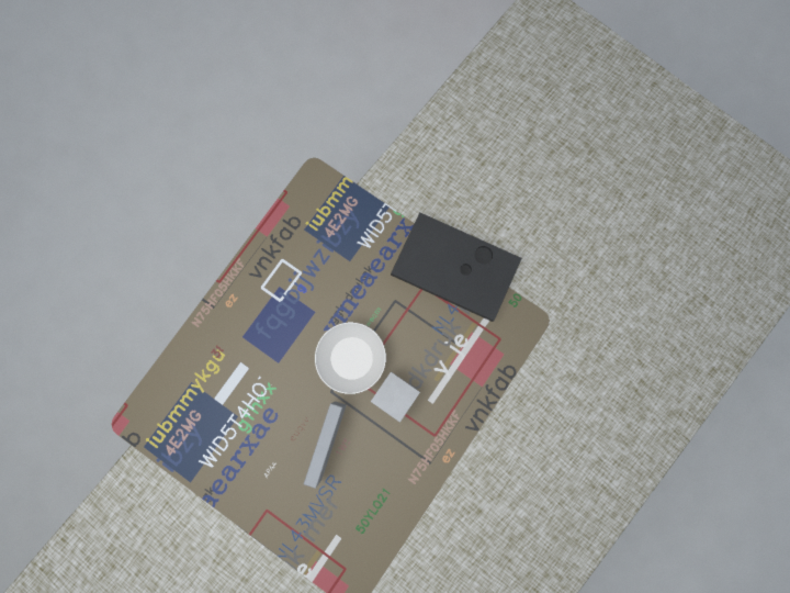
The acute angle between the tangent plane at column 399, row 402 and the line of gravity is 90°.
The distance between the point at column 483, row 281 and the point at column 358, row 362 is 20.0 cm.
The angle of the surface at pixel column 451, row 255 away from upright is 90°.
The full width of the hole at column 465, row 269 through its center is 1.6 cm.
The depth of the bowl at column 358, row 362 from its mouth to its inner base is 2.4 cm.
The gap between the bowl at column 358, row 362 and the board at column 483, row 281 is 8.1 cm.
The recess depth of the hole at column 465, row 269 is 1.0 cm.
